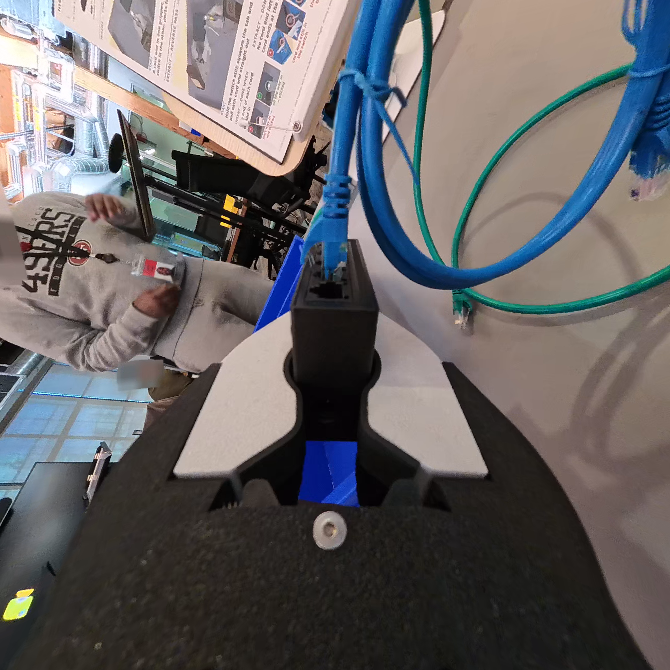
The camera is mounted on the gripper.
Which object has the greater depth, the spot at pixel <352, 621> or the spot at pixel <338, 221>? the spot at pixel <338, 221>
Check which of the spot at pixel <62, 44> and the spot at pixel <353, 261> is farther from the camera. the spot at pixel <62, 44>
What is the depth value of the spot at pixel <656, 451>, in cm? Round it. roughly 13 cm
I need the actual distance from the spot at pixel <560, 31> to the spot at pixel <62, 44>, not the on-screen one. I need it in cm. Round it. roughly 537 cm
Checking: how far is the spot at pixel <134, 434> from my camera right now, in cm? Round it. roughly 420 cm
